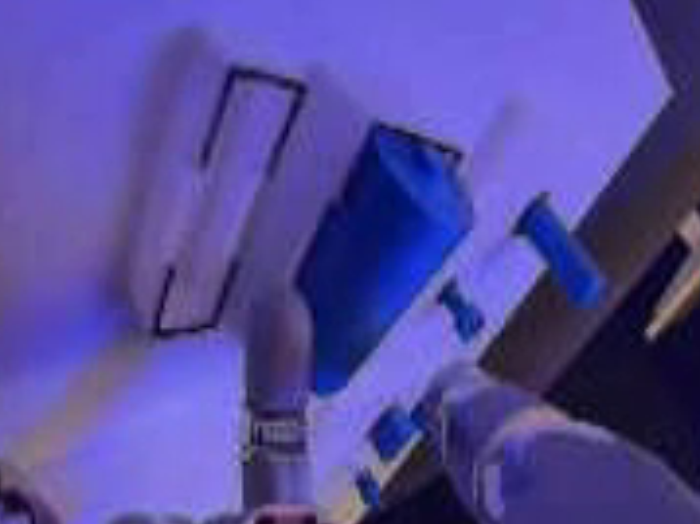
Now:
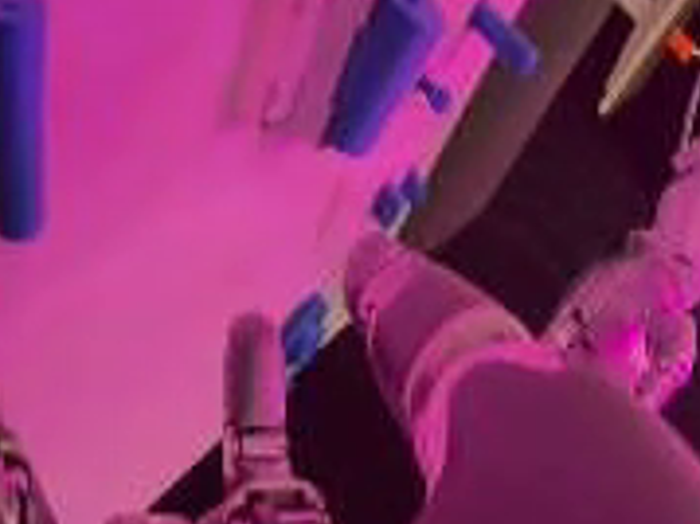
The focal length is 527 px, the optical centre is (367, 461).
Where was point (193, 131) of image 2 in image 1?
[54, 319]
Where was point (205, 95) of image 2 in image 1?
[69, 269]
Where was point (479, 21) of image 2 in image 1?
[529, 224]
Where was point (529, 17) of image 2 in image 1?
[592, 230]
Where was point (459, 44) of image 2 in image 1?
[498, 250]
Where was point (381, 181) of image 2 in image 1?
[381, 408]
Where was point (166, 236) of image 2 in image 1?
[30, 453]
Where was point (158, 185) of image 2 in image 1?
[2, 388]
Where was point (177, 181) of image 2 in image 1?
[39, 385]
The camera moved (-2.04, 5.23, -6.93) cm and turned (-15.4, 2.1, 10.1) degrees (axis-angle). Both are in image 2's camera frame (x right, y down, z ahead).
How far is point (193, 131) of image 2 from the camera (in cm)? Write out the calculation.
Match in image 1: (54, 319)
Lens distortion: too large to triangulate
Depth: about 16.3 cm
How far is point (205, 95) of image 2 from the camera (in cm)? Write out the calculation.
Match in image 1: (69, 269)
Lens distortion: too large to triangulate
Depth: about 15.6 cm
